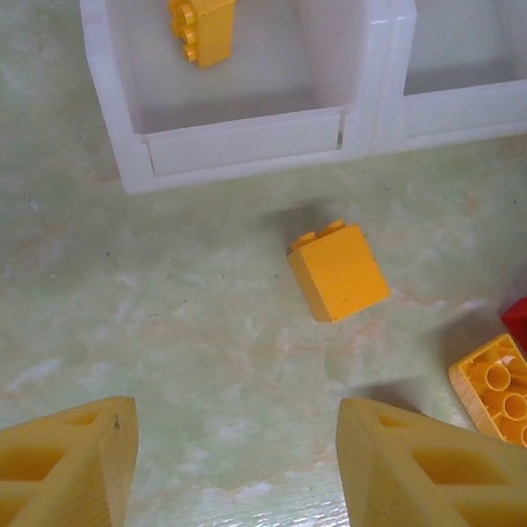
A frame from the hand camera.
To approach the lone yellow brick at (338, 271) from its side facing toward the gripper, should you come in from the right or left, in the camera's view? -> left
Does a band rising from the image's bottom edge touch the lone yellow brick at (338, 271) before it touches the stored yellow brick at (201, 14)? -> yes
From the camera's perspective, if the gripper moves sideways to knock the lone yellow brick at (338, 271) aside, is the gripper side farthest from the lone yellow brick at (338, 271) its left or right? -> left
